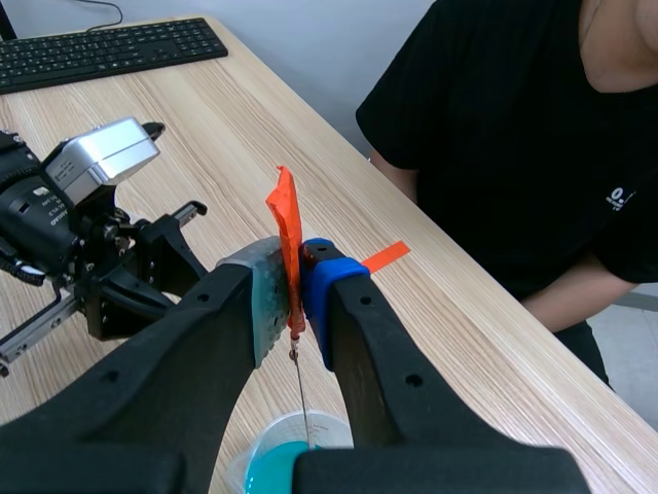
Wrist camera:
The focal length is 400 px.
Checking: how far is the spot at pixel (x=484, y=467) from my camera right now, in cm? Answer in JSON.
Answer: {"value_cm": 4.6}
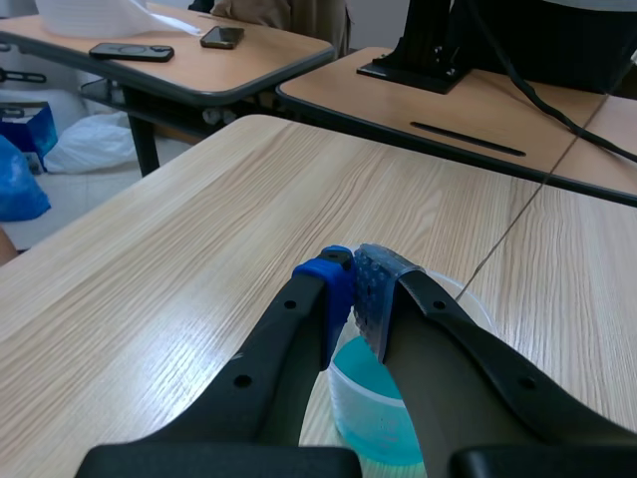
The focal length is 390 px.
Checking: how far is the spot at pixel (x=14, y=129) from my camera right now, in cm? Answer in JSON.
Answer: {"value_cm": 178.2}
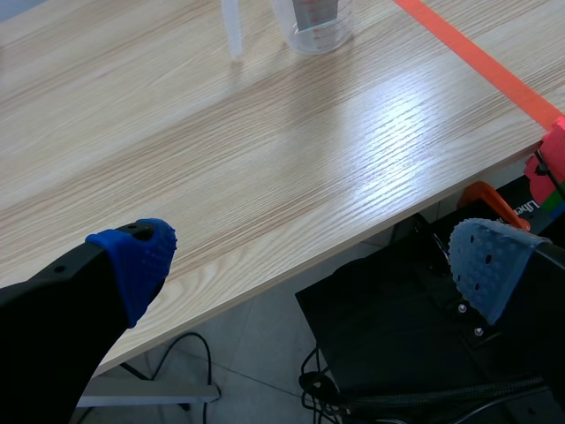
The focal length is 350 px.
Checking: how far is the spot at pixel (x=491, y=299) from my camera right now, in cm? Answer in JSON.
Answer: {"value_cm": 9.1}
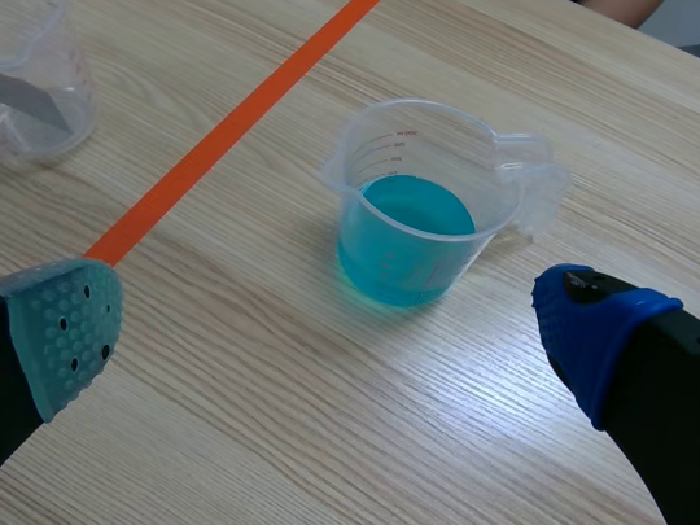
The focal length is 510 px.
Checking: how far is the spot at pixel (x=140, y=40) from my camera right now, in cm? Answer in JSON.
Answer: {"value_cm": 39.9}
